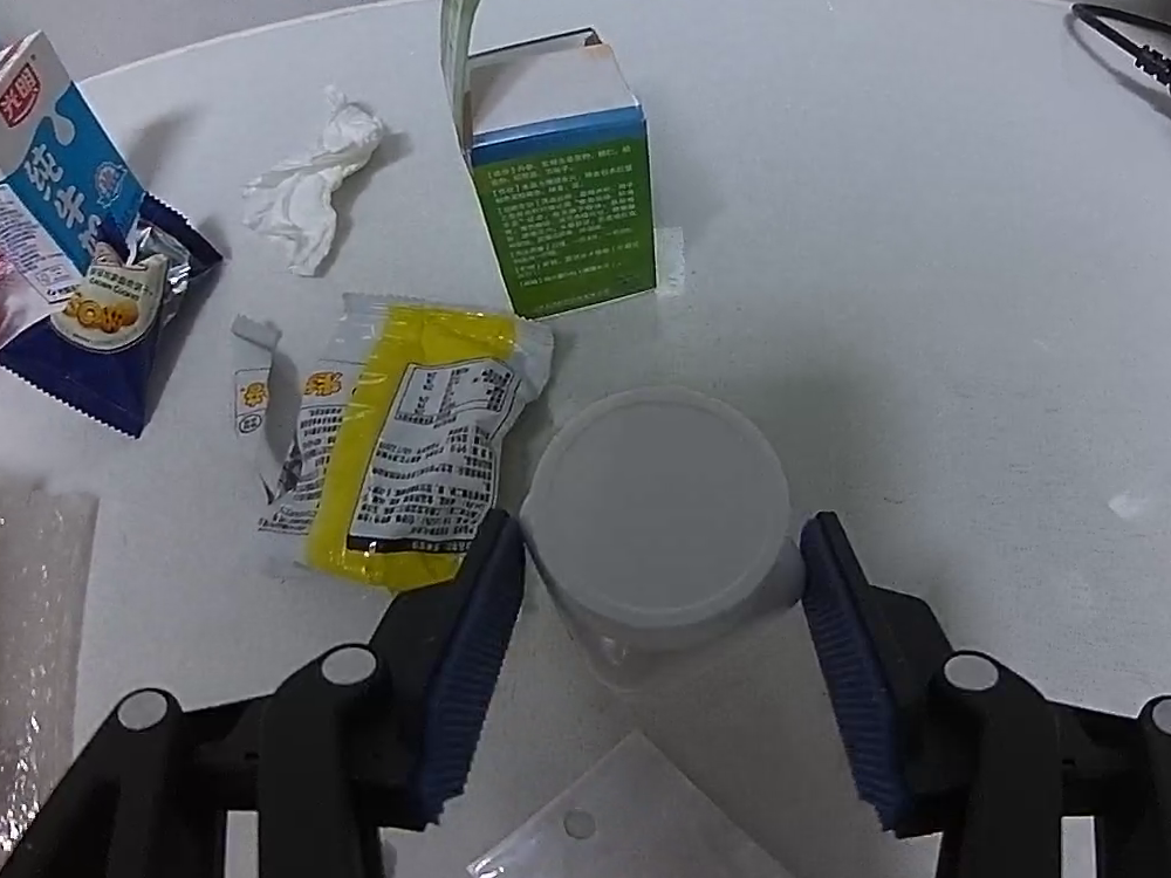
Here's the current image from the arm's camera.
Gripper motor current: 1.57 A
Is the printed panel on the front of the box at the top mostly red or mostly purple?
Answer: Green
How far apart are the white lidded plastic cup @ <657, 482> and the blue snack bag @ <113, 330> in real space, point to point, in centimeters?
Answer: 22.3
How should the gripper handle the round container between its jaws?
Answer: Close the jaws gently on both sides and keep it level, since it may be thin plastic that could deform.
Give me the width of the white lidded plastic cup @ <657, 482>, please. Answer in centimeters.
Answer: 3.8
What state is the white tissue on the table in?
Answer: Crumpled and twisted
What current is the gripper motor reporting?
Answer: The gripper motor is reporting 1.57 A.
